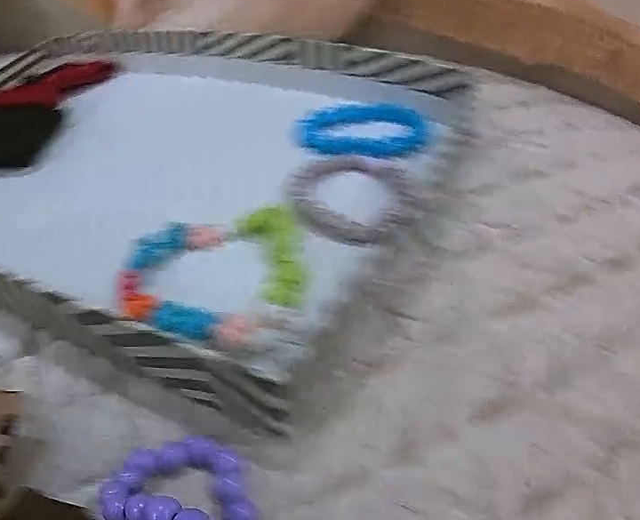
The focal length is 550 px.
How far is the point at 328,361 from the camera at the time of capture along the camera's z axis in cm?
18.9

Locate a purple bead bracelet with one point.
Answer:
(187, 491)

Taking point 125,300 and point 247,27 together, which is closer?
point 125,300

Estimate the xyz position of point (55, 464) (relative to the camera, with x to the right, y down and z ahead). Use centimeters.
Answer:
(-8.8, 6.6, 15.8)

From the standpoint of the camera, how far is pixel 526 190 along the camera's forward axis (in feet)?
0.883

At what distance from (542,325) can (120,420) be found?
163mm

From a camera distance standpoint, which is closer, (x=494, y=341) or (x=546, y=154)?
(x=494, y=341)

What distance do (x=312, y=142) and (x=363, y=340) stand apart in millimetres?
128

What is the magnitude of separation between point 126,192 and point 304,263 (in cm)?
10.8

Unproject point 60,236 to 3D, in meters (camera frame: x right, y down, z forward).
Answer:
(-0.123, -0.016, 0.246)

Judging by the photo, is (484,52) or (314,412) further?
(484,52)

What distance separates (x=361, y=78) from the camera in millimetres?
321

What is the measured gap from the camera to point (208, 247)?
23.2 centimetres

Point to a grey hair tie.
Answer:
[351,202]

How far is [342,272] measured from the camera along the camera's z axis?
0.720 ft

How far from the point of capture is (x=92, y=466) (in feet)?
0.519

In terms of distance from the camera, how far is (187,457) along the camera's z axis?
0.156 meters

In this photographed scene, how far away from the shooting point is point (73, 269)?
0.228 meters

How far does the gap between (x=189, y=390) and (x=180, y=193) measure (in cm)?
12.4
